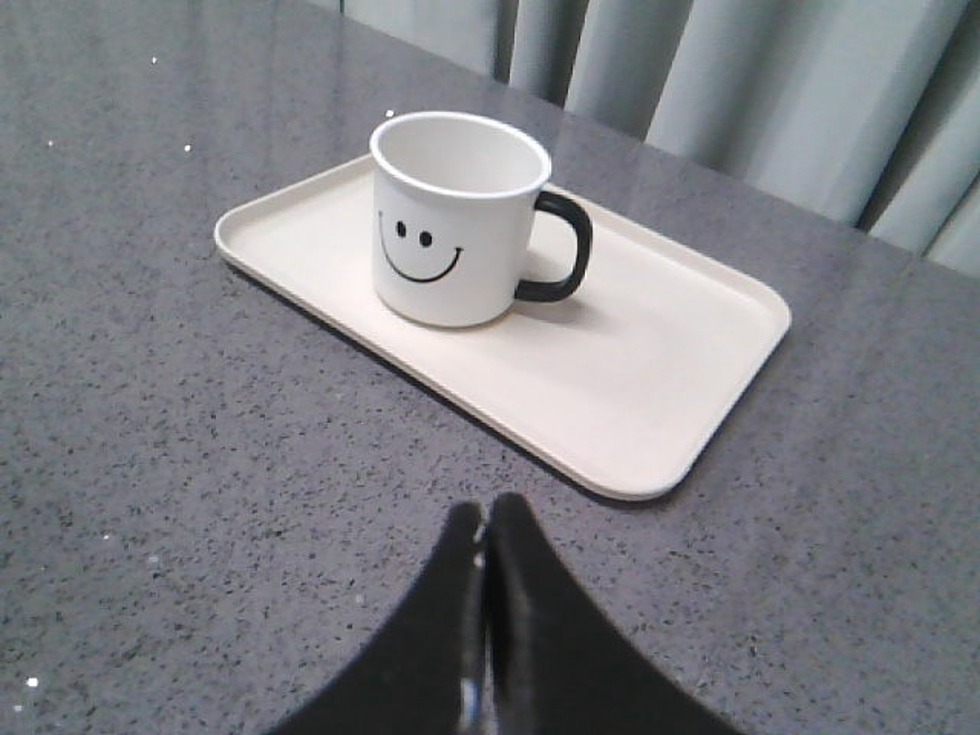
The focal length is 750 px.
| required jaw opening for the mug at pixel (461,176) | 111 mm |
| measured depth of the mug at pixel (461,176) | 442 mm |
